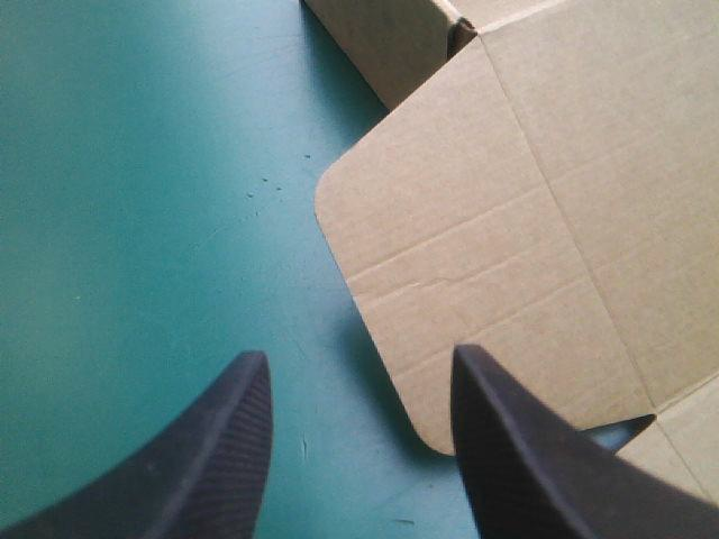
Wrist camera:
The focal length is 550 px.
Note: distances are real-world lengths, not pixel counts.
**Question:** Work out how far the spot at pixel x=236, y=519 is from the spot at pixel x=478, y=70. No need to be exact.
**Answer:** Straight-line distance, the spot at pixel x=236, y=519 to the spot at pixel x=478, y=70: 190 millimetres.

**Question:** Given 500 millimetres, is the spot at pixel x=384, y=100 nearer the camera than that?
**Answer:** yep

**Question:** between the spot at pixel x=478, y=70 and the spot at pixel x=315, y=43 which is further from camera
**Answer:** Of the spot at pixel x=478, y=70 and the spot at pixel x=315, y=43, the more remote from the camera is the spot at pixel x=315, y=43.

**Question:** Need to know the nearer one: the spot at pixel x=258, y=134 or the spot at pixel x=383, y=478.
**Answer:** Looking at the spot at pixel x=258, y=134 and the spot at pixel x=383, y=478, the camera sits closer to the spot at pixel x=383, y=478.

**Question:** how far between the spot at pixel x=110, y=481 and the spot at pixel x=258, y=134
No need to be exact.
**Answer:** Measured in 3D, the distance from the spot at pixel x=110, y=481 to the spot at pixel x=258, y=134 is 282 millimetres.

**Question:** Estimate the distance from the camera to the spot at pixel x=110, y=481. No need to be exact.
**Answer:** The distance between the lens and the spot at pixel x=110, y=481 is 73 millimetres.

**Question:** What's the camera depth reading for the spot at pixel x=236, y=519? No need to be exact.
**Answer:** The scene depth at the spot at pixel x=236, y=519 is 91 millimetres.

